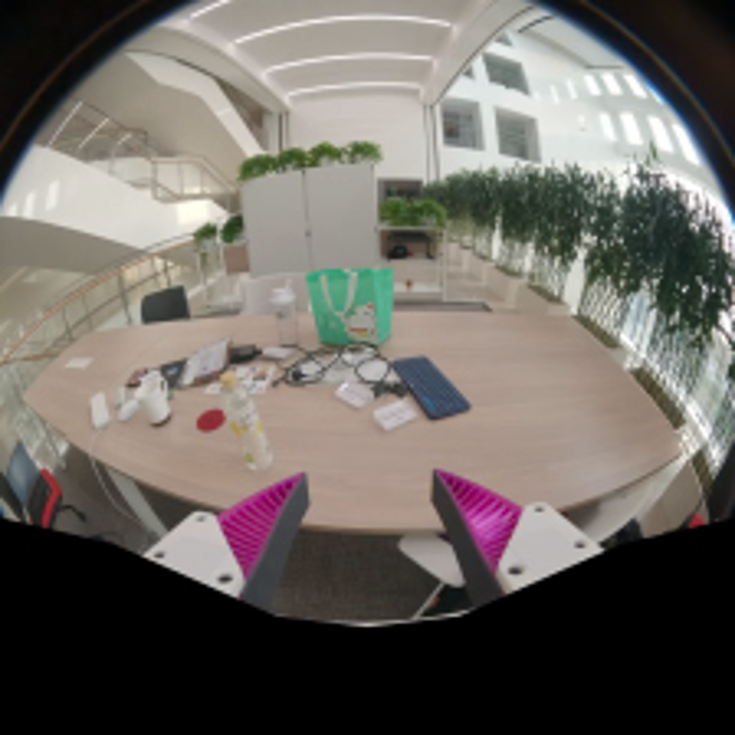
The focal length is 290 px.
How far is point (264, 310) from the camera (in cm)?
140.6
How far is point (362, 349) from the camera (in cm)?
92.6
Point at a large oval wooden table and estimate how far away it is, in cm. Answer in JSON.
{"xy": [493, 421], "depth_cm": 64.0}
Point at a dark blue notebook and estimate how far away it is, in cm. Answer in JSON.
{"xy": [431, 388], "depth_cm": 75.4}
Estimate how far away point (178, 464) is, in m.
0.539
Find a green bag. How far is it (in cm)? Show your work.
Position in the image: (352, 306)
Opposite edges: (313, 306), (392, 306)
Apparent size = 392 - 313 = 79 px
Real size ≈ 26.7 cm
Distance = focal length * real size / apparent size = 290 * 26.7 / 79 = 98.0 cm
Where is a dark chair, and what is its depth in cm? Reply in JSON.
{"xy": [165, 303], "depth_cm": 166.5}
